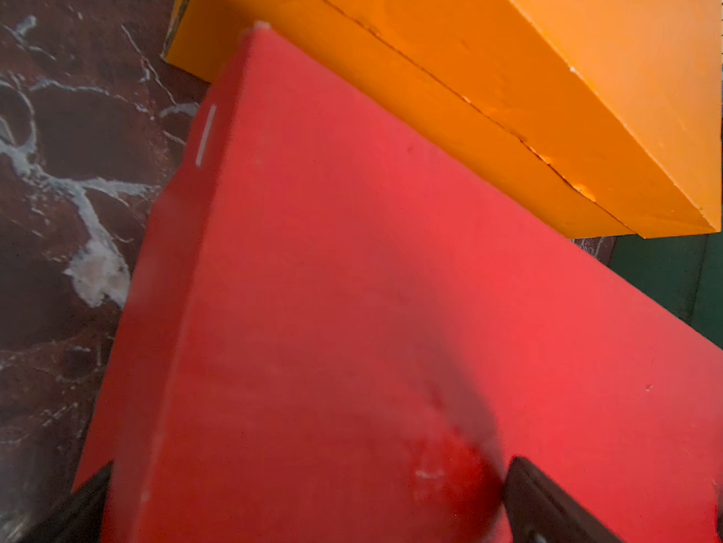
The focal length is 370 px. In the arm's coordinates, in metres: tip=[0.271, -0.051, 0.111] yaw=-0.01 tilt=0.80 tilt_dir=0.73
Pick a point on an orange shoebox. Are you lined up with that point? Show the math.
Orange shoebox: pixel (540, 45)
Going straight down, the gripper lands at: (317, 475)
Gap right in the picture ≈ 0.074 m
Gap up in the picture ≈ 0.119 m
Picture right, in the arm's axes = (cos(yaw), sin(yaw)) = (cos(-0.01), sin(-0.01)) = (1.000, -0.010)
Picture up, in the arm's axes = (-sin(yaw), cos(yaw)) = (0.010, 1.000)
Move = gap right · picture right + gap up · picture up = 0.074 · (1.000, -0.010) + 0.119 · (0.010, 1.000) = (0.075, 0.118) m
New position = tip + move = (0.271, -0.051) + (0.075, 0.118) = (0.346, 0.067) m
Distance to move = √(0.075² + 0.118²) = 0.140 m
Lined up (within 0.02 m)? 0.140 ≥ 0.02, so no
